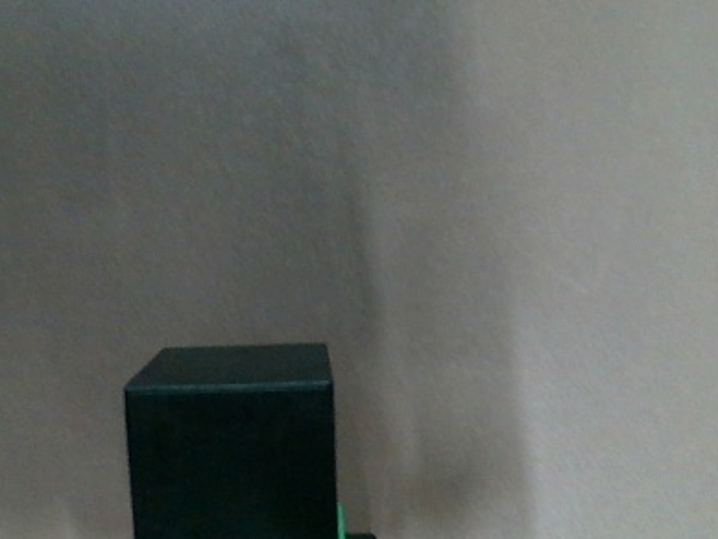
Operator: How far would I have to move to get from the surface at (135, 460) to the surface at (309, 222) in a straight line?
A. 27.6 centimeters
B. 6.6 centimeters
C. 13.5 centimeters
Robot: B
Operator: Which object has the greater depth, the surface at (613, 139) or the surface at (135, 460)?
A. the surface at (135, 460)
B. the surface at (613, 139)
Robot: B
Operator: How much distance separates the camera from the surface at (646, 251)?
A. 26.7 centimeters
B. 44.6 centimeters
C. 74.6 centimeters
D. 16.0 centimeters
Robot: D
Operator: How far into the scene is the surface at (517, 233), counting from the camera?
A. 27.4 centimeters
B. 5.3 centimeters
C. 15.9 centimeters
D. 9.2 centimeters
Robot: C
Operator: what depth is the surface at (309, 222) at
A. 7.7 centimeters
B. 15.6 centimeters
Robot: B
